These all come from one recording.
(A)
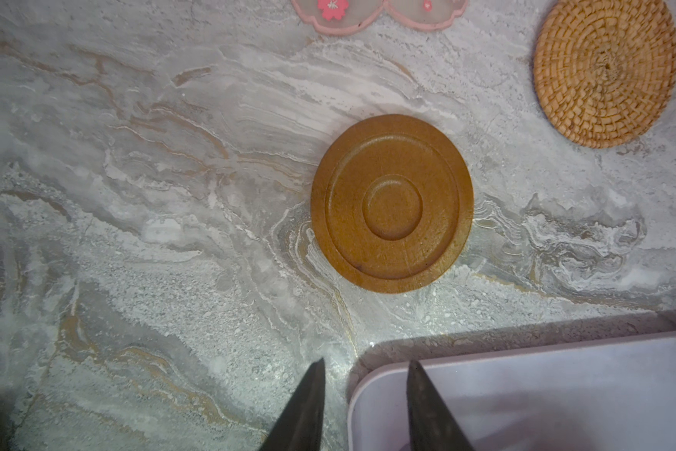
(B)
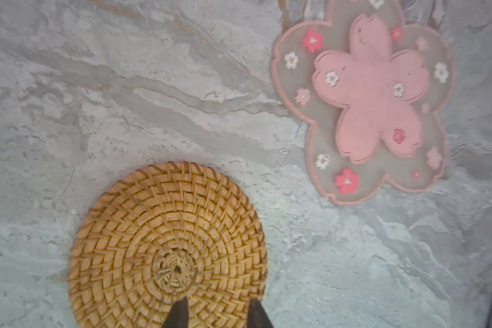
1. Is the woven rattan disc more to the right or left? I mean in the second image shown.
left
